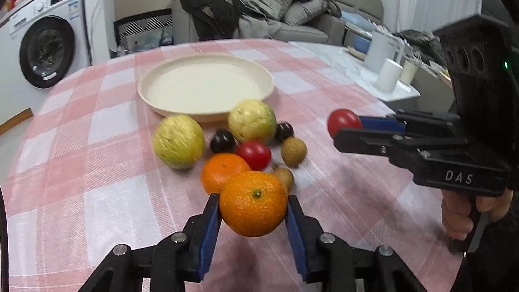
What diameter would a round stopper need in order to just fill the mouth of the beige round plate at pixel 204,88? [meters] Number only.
0.190
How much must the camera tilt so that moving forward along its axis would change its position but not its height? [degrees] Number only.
44
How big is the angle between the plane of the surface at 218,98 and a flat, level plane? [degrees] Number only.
1
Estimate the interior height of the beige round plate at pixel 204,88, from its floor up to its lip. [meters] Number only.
0.024
